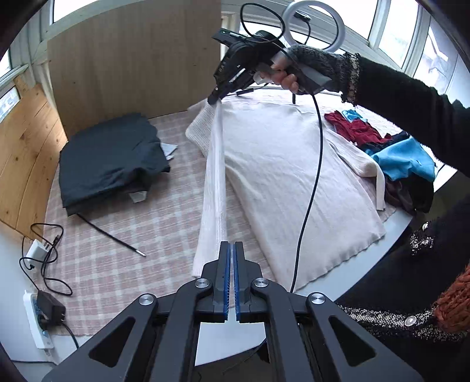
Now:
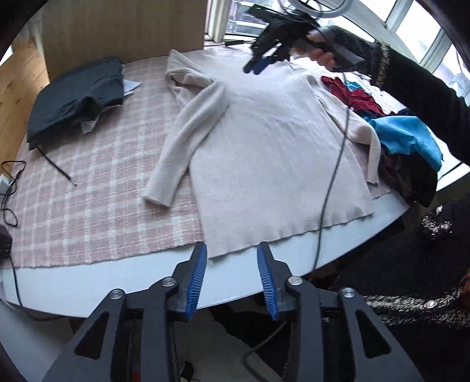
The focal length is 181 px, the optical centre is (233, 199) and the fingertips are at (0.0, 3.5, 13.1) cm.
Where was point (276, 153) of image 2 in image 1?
[312, 207]
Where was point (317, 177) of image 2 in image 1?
[343, 218]
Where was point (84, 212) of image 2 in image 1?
[165, 281]
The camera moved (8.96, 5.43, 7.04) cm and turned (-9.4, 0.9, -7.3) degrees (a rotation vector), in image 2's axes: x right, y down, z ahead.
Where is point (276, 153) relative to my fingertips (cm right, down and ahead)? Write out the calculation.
In image 1: (312, 207)
Lens distortion: too large to triangulate
Depth ≈ 28.6 cm
Right of the camera ≈ 7.2 cm
Down from the camera ≈ -7.5 cm
From the fingertips = (right, down, depth) - fingertips = (7.2, -7.5, 28.6) - (0.0, 3.5, 13.1) = (7.2, -11.0, 15.5) cm
Between the fingers? no
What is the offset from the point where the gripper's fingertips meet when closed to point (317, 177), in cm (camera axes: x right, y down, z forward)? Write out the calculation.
In image 1: (343, 218)
Lens distortion: too large to triangulate
Depth ≈ 28.3 cm
Right of the camera ≈ 14.4 cm
Down from the camera ≈ -3.6 cm
From the fingertips = (right, down, depth) - fingertips = (14.4, -3.6, 28.3) - (0.0, 3.5, 13.1) = (14.4, -7.1, 15.2) cm
Between the fingers? no
